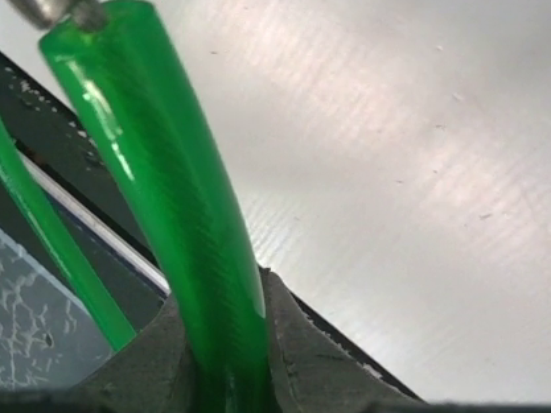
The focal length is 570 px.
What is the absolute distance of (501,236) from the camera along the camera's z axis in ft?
0.781

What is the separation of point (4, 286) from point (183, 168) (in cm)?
40.1

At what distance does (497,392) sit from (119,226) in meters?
0.218

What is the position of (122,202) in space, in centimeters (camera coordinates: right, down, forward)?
(-8.8, -0.2, 32.0)

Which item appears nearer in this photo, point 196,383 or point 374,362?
point 196,383

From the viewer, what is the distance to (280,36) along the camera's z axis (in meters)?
0.238

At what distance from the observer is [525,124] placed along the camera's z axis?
215 mm

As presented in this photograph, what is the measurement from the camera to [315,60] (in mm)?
237

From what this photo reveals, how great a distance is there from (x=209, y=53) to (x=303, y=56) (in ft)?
0.149

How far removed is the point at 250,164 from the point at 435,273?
98mm

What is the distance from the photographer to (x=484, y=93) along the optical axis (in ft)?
0.707

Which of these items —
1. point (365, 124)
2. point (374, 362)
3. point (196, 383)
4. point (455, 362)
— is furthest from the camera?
point (374, 362)

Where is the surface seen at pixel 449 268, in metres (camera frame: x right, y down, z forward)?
(0.076, 0.027, 0.254)

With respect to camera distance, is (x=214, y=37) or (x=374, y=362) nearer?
(x=214, y=37)

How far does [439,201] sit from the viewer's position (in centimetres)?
24.2

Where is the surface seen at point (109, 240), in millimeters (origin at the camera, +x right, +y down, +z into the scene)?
(-101, 21, 338)

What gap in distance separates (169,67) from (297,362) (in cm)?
5.0

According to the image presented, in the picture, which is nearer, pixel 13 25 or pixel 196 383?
pixel 196 383

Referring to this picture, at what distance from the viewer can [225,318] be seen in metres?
0.078

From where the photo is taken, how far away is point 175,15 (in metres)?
0.254

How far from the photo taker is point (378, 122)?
0.237m

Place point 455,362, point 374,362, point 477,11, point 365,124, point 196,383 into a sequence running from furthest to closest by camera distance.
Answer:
point 374,362 → point 455,362 → point 365,124 → point 477,11 → point 196,383

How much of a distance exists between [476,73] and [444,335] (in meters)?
0.124
